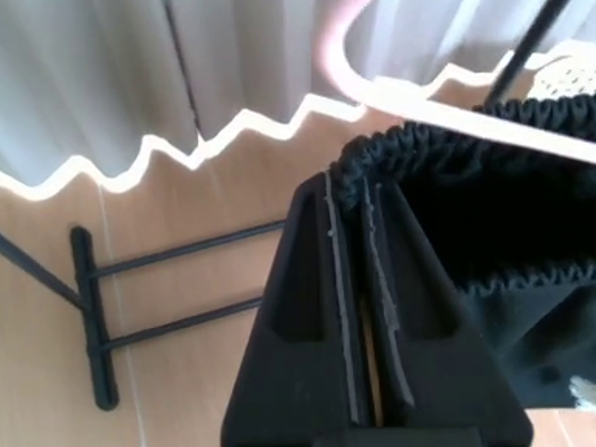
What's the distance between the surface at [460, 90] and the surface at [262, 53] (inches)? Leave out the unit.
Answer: 22
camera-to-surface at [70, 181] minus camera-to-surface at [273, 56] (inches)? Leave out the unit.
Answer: 6
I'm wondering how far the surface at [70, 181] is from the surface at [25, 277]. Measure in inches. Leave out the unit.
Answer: 9
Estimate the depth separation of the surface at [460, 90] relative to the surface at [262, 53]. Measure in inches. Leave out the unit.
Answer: 11
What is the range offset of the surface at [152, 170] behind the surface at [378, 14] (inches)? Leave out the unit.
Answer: 8
